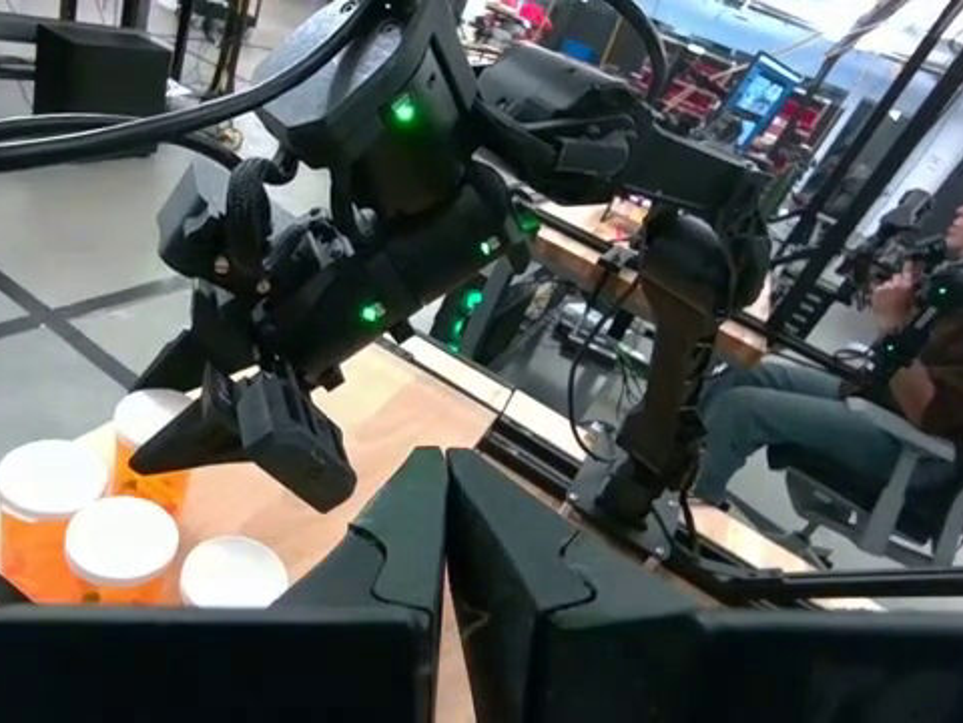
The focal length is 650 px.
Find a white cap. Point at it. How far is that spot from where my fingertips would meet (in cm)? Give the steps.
Where the fingertips would meet: pixel (455, 480), depth ~ 11.0 cm
White cap: pixel (121, 533), depth ~ 27.9 cm
Forward = object depth - fingertip depth = 27.9 - 11.0 = 16.9 cm
Right of the fingertips ~ -12.8 cm
Down from the fingertips ~ 5.3 cm
Distance = sqrt(forward**2 + right**2 + down**2) = sqrt(16.9**2 + (-12.8)**2 + 5.3**2) = 21.9 cm
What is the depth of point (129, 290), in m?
2.473
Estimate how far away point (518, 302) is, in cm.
246.5
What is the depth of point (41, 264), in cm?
243.3
